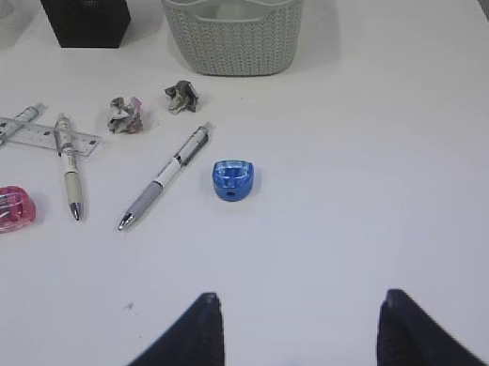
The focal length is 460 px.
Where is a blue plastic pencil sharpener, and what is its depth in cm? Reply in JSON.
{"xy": [232, 178], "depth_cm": 41.7}
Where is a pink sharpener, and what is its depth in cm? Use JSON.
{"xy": [11, 206], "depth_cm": 39.8}
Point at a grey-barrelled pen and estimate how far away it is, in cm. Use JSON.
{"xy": [163, 176], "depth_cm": 43.0}
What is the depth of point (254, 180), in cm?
44.1
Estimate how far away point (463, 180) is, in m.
0.441
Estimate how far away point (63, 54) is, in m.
0.566
